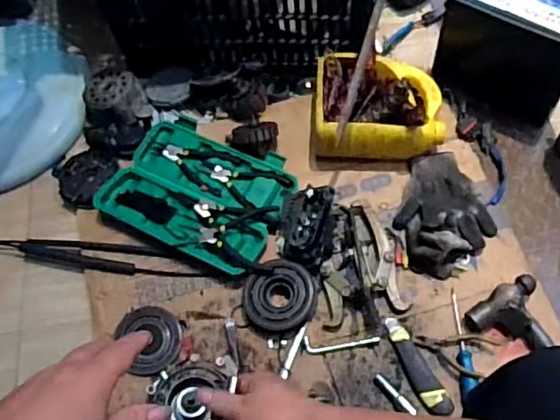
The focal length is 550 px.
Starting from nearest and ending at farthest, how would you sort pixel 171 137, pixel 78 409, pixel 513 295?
pixel 78 409
pixel 513 295
pixel 171 137

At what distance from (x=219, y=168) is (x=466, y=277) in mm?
460

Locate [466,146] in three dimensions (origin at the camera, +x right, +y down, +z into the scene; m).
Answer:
(0.341, -0.116, 0.994)

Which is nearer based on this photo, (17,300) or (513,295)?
(513,295)

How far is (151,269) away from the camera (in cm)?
91.8

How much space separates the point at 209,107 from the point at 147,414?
749mm

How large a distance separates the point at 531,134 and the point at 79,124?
836mm

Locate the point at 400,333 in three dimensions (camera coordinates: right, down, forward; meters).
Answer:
(0.185, 0.189, 0.827)

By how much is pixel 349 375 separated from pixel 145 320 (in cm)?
32.8

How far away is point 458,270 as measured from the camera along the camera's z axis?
34.41 inches

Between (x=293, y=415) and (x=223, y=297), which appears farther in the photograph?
(x=223, y=297)

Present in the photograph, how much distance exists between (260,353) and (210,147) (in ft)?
1.26

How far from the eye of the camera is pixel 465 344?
0.82 metres

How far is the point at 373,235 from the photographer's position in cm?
89.9

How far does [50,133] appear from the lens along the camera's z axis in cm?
107.5

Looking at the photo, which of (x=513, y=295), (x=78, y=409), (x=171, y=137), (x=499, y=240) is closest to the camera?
(x=78, y=409)

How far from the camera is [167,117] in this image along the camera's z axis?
106.6 centimetres

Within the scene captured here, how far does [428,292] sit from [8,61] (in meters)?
0.92

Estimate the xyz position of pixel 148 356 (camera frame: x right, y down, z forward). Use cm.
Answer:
(-19.8, 22.4, 85.2)

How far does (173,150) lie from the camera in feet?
3.33

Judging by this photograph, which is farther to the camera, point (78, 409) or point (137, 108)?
point (137, 108)

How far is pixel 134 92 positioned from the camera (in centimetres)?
106.5

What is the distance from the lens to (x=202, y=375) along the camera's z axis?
667 millimetres
